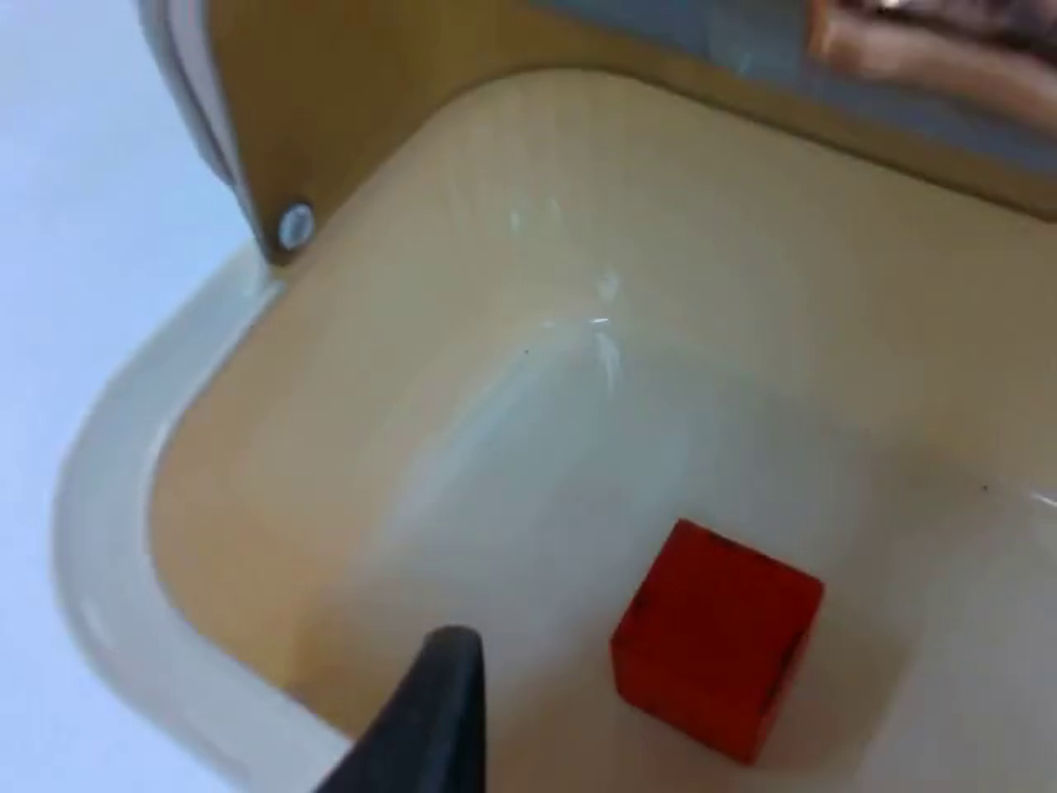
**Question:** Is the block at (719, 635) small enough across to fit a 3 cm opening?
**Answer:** nope

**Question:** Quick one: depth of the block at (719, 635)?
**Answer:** Estimated at 29.1 cm.

